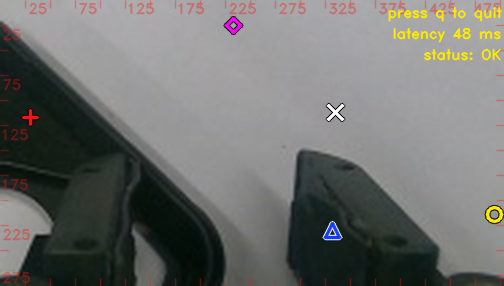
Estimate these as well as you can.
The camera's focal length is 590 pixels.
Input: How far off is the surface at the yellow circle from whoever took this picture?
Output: 12.0 cm.
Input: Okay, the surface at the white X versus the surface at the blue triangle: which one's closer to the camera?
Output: The surface at the blue triangle.
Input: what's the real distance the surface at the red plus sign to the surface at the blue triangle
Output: 6.8 cm.
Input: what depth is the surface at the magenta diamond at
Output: 12.9 cm.
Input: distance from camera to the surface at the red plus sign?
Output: 11.5 cm.
